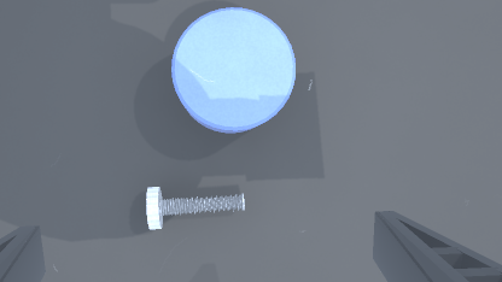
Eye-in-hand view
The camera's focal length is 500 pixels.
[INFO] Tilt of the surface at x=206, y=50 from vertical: 90 deg
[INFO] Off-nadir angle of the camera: 5 deg
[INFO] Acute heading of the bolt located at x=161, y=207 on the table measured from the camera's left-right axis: 4 deg
